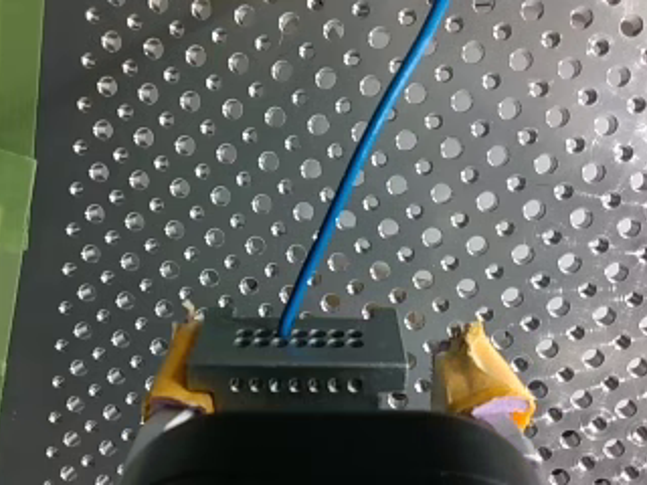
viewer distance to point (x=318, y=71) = 27.1cm
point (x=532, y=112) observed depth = 26.2cm
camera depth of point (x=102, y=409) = 31.1cm
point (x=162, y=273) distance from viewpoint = 29.6cm
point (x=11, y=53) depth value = 28.8cm
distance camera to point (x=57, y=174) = 29.4cm
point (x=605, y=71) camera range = 25.6cm
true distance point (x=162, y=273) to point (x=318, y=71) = 12.1cm
